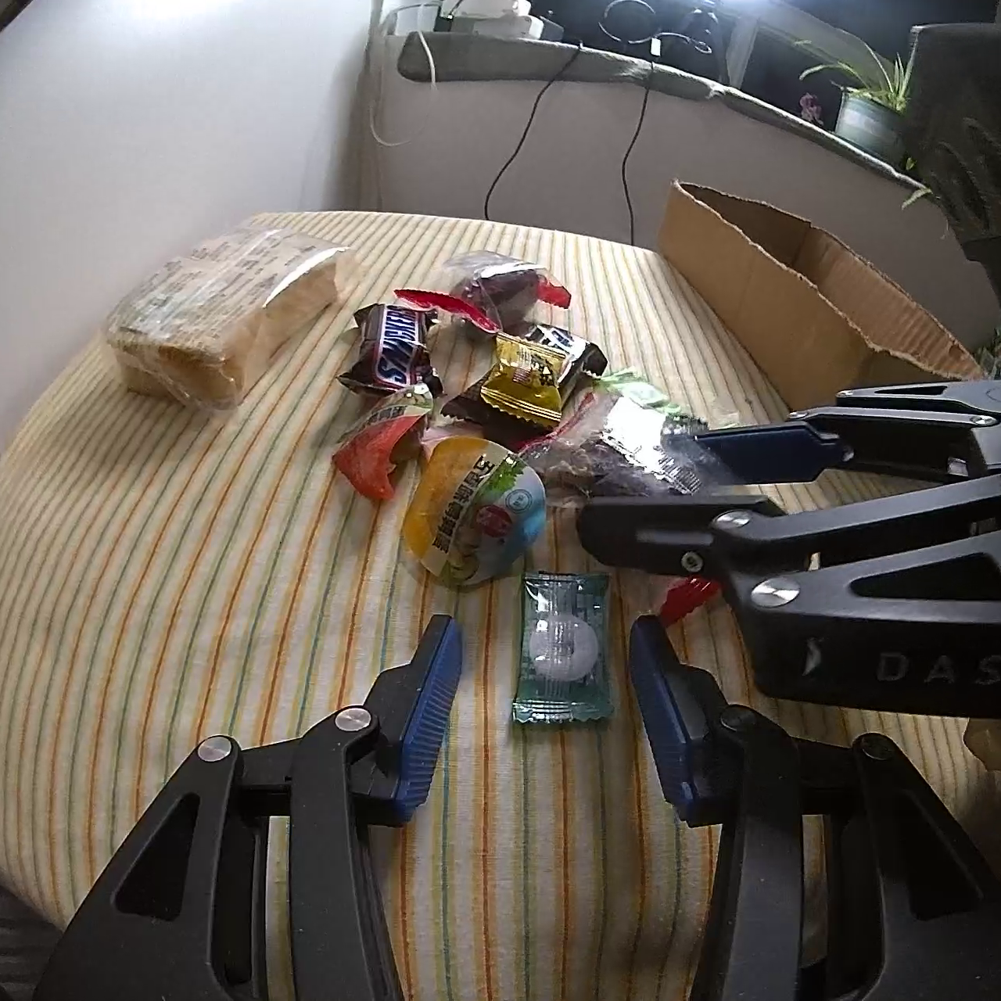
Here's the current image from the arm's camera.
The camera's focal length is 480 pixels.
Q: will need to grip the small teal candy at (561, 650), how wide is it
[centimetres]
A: 2.3 cm
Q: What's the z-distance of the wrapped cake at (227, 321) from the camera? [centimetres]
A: 15.0 cm
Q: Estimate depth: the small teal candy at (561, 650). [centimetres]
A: 12.1 cm
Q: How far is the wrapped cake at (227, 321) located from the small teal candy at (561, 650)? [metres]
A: 0.173 m
